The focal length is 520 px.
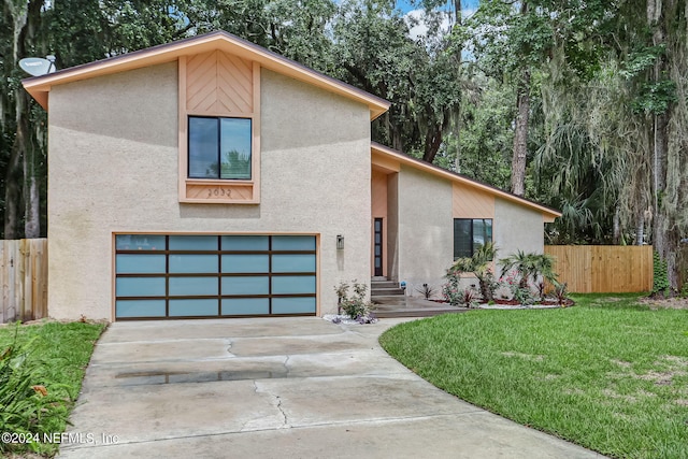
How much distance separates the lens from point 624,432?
446cm

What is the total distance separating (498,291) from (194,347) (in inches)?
372

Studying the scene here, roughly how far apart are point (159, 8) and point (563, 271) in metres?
16.5

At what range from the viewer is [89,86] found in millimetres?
10805

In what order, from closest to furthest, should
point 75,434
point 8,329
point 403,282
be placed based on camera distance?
point 75,434 → point 8,329 → point 403,282

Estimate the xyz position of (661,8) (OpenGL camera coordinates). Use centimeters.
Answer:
(792, 552, -1306)

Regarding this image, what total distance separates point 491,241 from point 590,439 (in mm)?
11001

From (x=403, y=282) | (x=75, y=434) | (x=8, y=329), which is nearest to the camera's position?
(x=75, y=434)

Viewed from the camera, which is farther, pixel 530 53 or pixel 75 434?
pixel 530 53

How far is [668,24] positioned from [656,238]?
17.9 feet

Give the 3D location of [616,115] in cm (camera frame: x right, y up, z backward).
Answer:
(749, 313, -1439)

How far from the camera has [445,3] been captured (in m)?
21.6

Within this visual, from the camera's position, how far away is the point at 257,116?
1161cm

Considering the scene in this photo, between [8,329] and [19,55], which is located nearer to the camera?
[8,329]

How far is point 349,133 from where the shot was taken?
1222cm

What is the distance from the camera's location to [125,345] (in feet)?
28.0

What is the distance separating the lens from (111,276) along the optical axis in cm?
1093

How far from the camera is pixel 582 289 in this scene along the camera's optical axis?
58.5ft

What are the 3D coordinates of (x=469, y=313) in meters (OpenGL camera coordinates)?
(2.64, -1.77, -11.05)

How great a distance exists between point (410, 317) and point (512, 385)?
5855 mm

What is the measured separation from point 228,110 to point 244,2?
860 cm

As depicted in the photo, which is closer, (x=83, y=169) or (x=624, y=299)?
(x=83, y=169)

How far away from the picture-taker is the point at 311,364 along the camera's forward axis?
23.6ft
